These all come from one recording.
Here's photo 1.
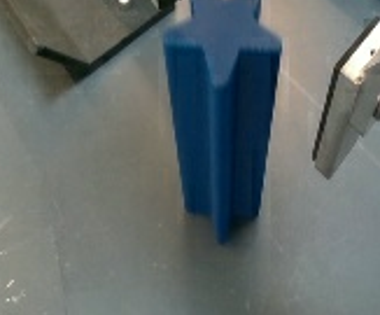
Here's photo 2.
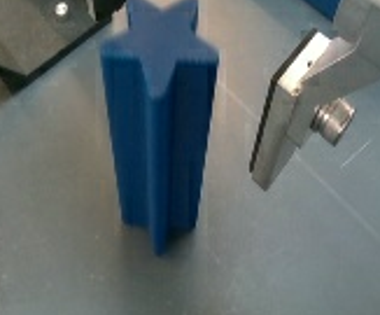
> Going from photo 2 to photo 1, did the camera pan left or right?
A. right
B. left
B.
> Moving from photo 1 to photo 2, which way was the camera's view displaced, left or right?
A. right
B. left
A.
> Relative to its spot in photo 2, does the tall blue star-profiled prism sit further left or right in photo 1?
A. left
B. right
B.
